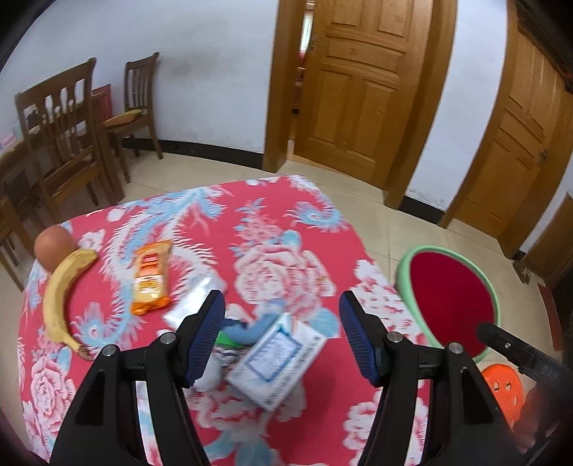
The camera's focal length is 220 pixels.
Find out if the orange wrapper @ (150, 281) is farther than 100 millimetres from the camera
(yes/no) Yes.
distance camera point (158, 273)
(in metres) 0.217 metres.
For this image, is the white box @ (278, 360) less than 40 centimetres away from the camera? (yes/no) Yes.
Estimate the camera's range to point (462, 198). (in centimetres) 112.9 centimetres.
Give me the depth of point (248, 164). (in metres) 1.527 metres.
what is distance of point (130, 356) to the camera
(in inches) 2.4 inches.
